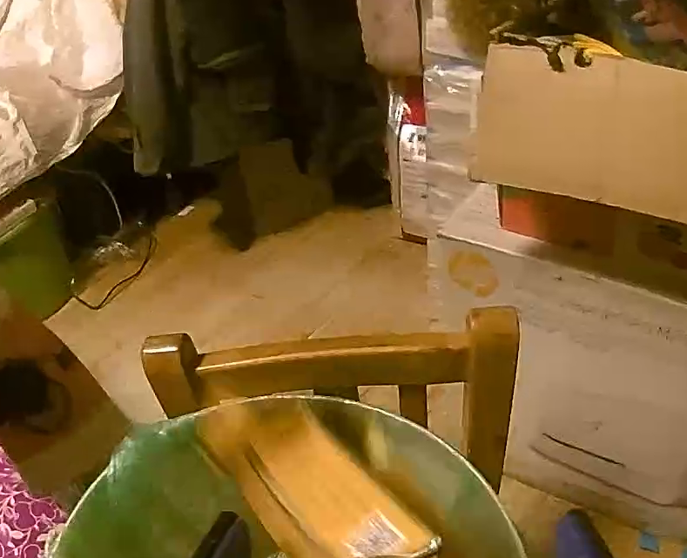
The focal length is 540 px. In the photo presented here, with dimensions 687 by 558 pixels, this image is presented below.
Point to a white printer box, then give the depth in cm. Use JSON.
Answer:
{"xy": [648, 396], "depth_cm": 54.8}

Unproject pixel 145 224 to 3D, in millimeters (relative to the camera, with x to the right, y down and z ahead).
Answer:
(-635, -194, 1645)

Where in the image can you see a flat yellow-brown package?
(343, 509)

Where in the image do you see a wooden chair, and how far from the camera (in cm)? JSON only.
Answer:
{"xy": [334, 357], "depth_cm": 34.5}

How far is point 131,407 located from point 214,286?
1.355 feet

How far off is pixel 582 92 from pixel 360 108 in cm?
93.3

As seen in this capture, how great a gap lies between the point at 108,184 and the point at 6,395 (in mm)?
1468

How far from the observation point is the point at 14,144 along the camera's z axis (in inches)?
44.81

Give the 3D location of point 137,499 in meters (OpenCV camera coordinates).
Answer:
(-0.124, 0.123, 0.278)

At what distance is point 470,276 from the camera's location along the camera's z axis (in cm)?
62.7

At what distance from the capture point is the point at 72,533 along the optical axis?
9.67 inches

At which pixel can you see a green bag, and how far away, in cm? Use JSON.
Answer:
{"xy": [485, 525], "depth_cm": 23.3}

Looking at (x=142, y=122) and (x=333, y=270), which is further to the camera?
(x=333, y=270)

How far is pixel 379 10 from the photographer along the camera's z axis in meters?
1.03

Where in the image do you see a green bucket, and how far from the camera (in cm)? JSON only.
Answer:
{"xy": [25, 261], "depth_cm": 127.9}

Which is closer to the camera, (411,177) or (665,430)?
(665,430)

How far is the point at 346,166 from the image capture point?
1556 millimetres

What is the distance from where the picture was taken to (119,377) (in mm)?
1151

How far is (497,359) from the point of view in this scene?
0.33 metres

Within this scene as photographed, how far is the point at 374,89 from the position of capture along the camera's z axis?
1.25m

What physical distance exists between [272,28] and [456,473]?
3.426 ft

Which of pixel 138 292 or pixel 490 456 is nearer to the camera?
pixel 490 456
